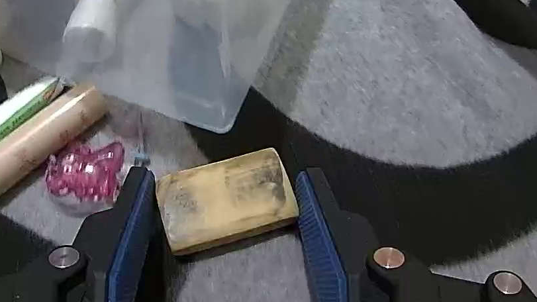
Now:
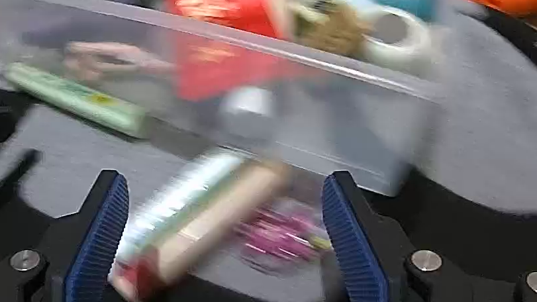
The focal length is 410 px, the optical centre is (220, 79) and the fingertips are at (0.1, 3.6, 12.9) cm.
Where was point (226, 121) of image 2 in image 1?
[63, 51]
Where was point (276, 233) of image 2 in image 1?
[81, 168]
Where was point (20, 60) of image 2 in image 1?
out of view
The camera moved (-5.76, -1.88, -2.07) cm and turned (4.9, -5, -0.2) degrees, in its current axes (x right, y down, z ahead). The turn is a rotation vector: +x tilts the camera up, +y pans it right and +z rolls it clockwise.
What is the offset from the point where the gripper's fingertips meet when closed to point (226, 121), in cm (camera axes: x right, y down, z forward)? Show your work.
In image 1: (63, 51)
Lens distortion: too large to triangulate
Estimated depth ≈ 17.1 cm
Right of the camera = (x - centre x) × depth / focal length = (226 - 220) × 17.1 / 410 = 0.3 cm
Down from the camera = (y - centre y) × depth / focal length = (121 - 79) × 17.1 / 410 = 1.8 cm
Offset = (right, down, depth) - fingertips = (0.3, 1.8, 17.1) - (0.1, 3.6, 12.9) = (0.2, -1.8, 4.2) cm
Would the fingertips close on that exact spot? no
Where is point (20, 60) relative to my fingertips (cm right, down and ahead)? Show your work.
In image 1: out of view, so can't triangulate
Estimated depth ≈ 23.7 cm
Right of the camera ≈ -12.6 cm
Down from the camera ≈ -1.2 cm
Offset = (right, down, depth) - fingertips = (-12.6, -1.2, 23.7) - (0.1, 3.6, 12.9) = (-12.7, -4.8, 10.8) cm
Would the fingertips close on that exact spot? no
